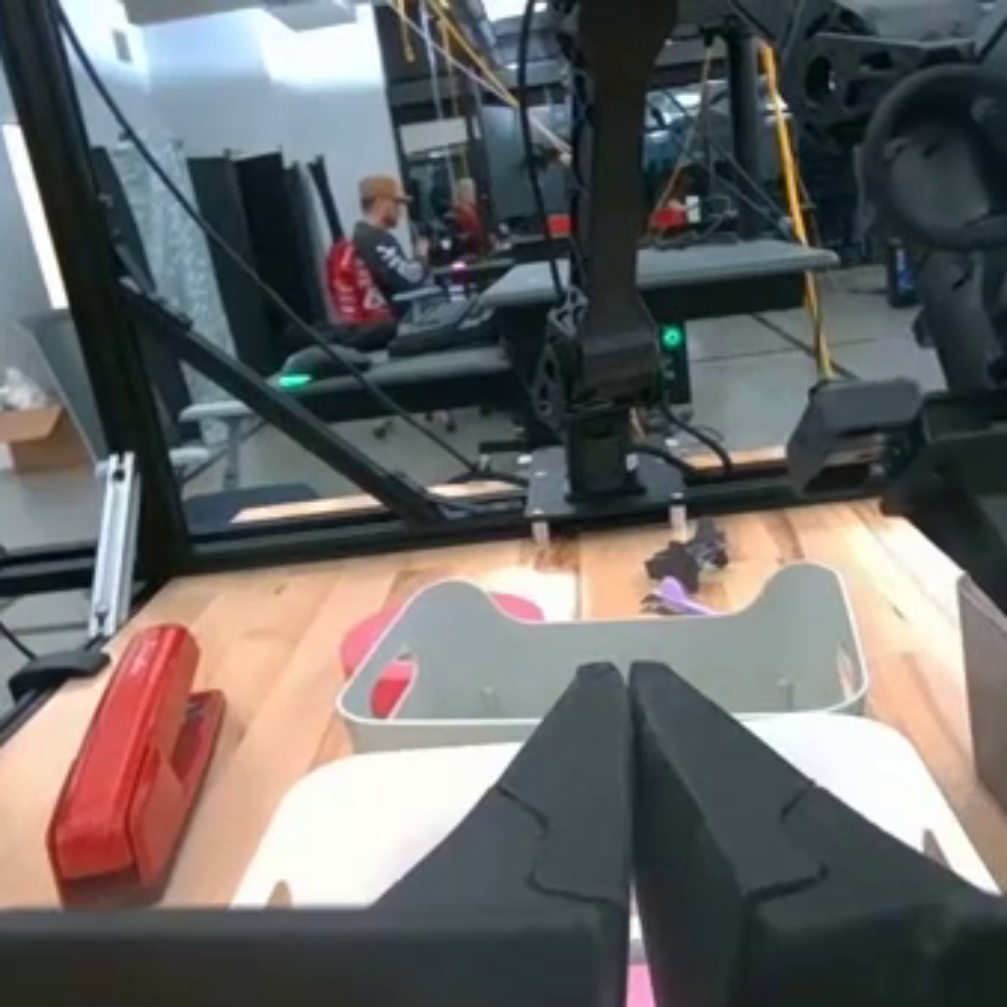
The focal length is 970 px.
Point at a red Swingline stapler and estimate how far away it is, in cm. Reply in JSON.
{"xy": [144, 758], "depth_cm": 42.0}
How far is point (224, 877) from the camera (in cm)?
40.5
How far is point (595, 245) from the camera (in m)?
0.661
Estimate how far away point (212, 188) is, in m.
3.401
